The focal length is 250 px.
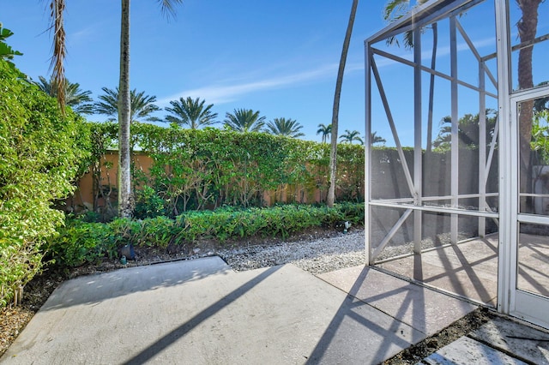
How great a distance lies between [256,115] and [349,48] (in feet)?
39.6

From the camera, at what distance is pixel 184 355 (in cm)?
179

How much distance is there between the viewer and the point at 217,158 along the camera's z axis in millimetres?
5594

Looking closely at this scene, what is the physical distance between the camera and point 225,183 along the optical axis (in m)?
5.72

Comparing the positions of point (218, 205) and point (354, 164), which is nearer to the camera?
point (218, 205)

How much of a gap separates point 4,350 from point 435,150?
525 cm

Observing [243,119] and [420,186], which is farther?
[243,119]

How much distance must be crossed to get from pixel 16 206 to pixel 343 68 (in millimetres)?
6484

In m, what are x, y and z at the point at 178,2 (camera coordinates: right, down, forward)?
(-2.03, -3.84, 5.35)

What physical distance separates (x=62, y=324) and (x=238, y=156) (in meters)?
4.13

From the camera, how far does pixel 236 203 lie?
6.00 m

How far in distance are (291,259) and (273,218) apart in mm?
1216

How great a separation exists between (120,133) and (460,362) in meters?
5.23

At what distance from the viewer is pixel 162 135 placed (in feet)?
17.0

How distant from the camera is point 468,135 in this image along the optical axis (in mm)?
3773

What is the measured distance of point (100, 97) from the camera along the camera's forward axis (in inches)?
538

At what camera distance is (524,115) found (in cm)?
226

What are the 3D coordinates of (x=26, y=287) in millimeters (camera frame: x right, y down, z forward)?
(-2824, 1195, 2861)

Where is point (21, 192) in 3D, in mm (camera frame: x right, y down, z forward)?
(-2061, 80, 2053)

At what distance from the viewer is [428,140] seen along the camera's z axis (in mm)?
3908

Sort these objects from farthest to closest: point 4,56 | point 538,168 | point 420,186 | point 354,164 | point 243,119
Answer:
point 243,119 → point 354,164 → point 420,186 → point 4,56 → point 538,168

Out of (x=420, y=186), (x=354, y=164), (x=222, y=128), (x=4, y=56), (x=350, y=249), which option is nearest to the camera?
(x=4, y=56)
